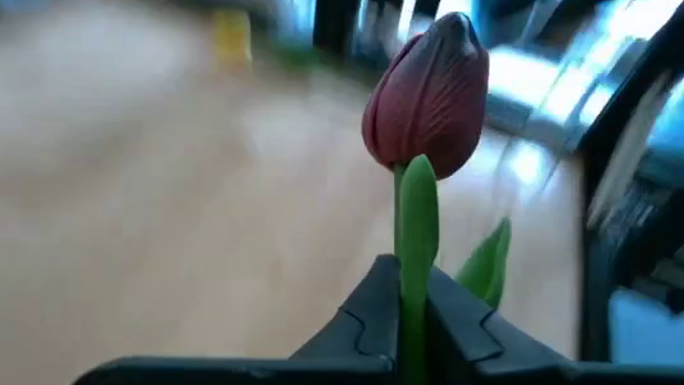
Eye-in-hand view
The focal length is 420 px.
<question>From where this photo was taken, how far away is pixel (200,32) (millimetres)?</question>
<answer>579 mm</answer>
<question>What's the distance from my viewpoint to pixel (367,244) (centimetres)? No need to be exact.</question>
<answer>37 cm</answer>
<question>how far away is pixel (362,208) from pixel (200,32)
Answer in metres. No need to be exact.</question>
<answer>0.37 m</answer>
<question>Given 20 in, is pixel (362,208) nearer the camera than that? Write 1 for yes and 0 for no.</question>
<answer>1</answer>
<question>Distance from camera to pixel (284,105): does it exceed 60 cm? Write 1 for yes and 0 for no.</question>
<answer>0</answer>
